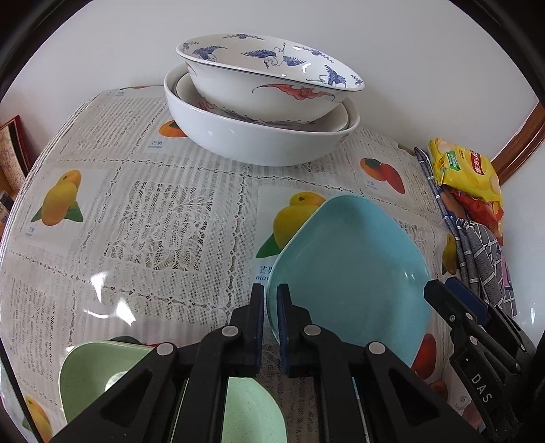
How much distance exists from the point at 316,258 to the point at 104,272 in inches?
6.31

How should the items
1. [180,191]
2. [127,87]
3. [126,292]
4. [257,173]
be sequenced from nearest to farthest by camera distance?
[126,292] < [180,191] < [257,173] < [127,87]

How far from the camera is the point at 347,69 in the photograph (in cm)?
16.5

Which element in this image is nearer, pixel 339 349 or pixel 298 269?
pixel 339 349

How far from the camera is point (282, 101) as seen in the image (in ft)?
0.405

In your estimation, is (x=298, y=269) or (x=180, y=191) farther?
(x=180, y=191)

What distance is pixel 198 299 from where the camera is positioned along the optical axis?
13.3 cm

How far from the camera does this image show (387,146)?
29.9 centimetres

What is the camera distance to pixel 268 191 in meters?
0.182

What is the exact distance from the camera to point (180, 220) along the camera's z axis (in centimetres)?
15.3

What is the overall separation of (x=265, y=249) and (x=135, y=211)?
11.1 cm

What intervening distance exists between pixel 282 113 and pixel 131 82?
0.295 m

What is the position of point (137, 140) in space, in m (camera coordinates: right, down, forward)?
(-0.143, -0.106, 0.177)

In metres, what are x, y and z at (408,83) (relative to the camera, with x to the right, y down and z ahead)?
(0.238, -0.263, 0.224)

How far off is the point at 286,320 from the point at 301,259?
64 millimetres

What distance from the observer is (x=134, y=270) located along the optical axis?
0.127 metres

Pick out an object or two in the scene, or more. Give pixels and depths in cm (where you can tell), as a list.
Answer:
- blue plate (351,269): 15.5 cm
- tablecloth (143,218): 14.5 cm
- green dish (102,378)
- stacked bowls (259,102): 12.6 cm

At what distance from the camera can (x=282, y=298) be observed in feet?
0.336
